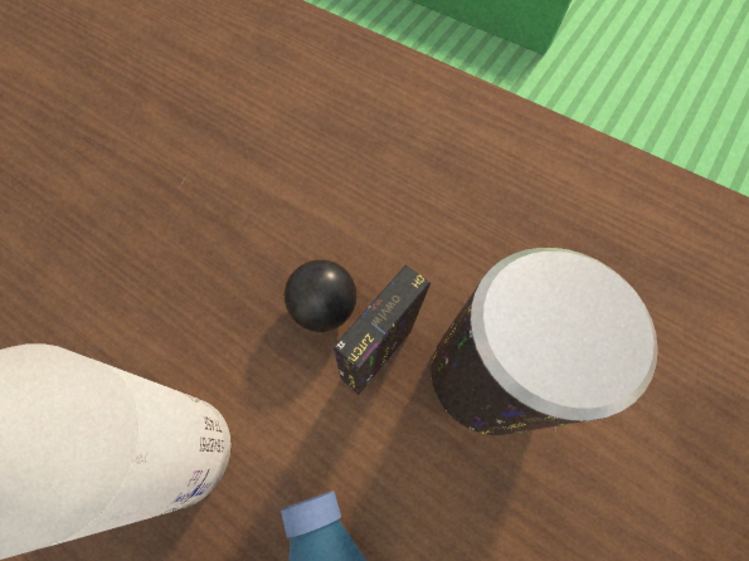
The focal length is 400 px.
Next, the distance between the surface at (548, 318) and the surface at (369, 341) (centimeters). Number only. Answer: 8
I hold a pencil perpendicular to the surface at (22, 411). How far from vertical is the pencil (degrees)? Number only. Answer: 63
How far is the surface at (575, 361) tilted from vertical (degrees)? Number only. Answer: 90
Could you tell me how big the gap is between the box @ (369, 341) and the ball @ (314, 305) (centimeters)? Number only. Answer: 2
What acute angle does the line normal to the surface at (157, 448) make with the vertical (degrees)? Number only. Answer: 90
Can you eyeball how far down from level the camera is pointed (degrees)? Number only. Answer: 66
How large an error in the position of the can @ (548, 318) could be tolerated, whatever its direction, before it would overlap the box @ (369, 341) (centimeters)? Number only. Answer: 2
